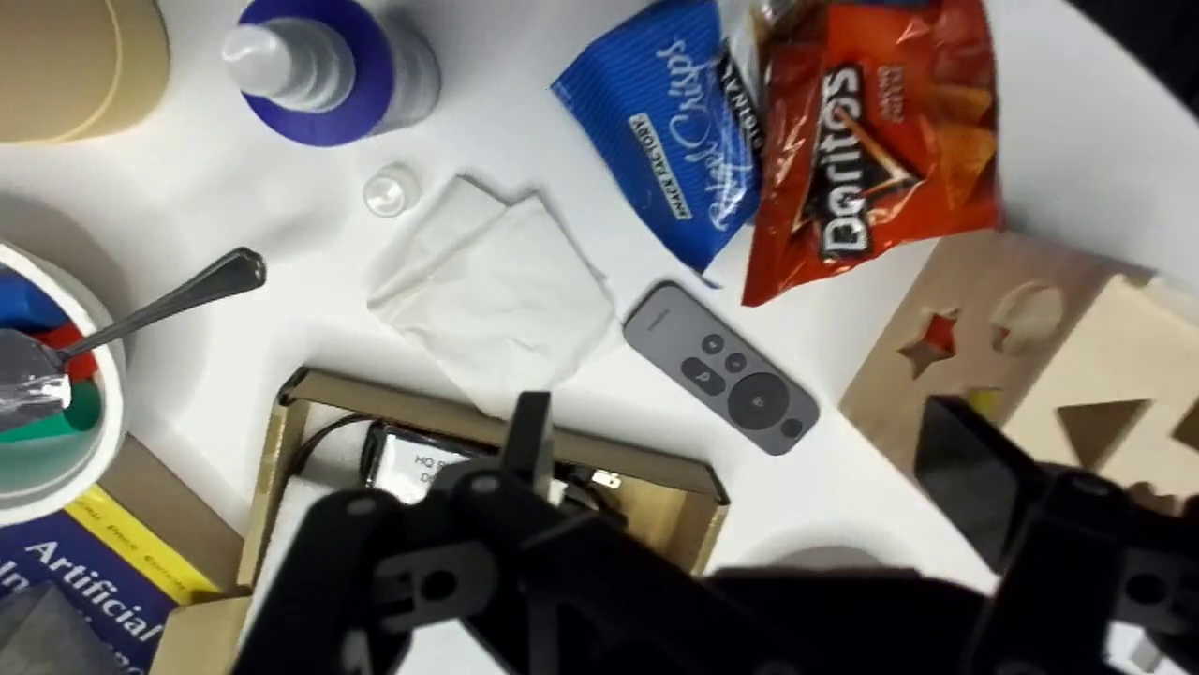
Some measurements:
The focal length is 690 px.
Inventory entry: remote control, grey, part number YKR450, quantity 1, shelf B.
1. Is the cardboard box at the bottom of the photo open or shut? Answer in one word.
Open
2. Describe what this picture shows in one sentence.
A black gripper is seen over a white table scattered with snack bags, a remote, a folded white napkin, a spray bottle, a cardboard box and a white container with a spoon on it.
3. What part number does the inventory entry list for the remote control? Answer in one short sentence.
The listed part number is YKR450.
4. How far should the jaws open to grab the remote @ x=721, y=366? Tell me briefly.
Just about 47 mm.
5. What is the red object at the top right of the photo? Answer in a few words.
A bag of Doritos
